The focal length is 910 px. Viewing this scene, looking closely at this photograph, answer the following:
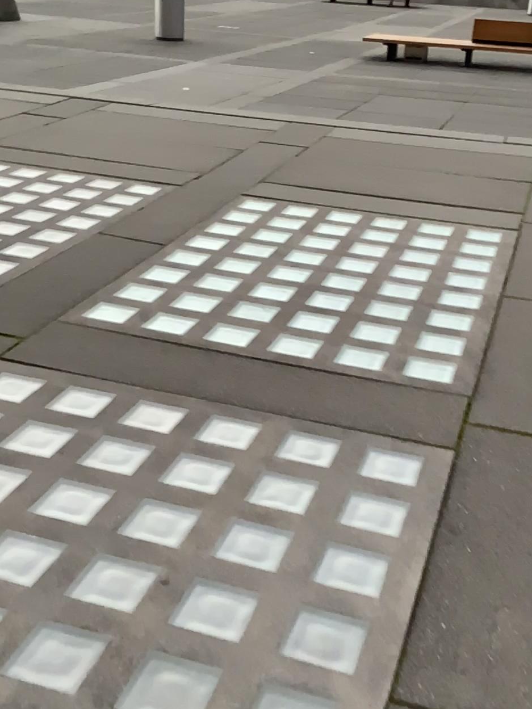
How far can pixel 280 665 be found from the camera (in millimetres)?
2005

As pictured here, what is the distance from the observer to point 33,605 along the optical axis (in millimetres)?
2151

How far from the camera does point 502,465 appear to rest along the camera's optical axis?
285cm

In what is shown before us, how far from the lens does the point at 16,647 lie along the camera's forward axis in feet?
6.63

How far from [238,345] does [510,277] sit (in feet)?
5.17

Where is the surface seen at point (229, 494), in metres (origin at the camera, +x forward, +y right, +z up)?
(2.64, -0.11, -0.41)

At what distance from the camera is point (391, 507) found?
2.60 meters

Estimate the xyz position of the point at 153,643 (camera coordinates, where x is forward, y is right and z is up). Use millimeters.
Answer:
(2048, -255, -654)

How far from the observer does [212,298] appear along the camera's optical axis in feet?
13.1

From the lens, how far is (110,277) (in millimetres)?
4179

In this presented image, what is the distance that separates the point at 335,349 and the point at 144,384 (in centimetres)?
80

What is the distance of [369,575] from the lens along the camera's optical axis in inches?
91.5

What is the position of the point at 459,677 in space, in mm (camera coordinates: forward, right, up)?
(1985, 425, -710)

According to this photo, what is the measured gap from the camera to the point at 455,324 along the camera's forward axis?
3.88m

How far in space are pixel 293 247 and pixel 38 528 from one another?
2.56 metres
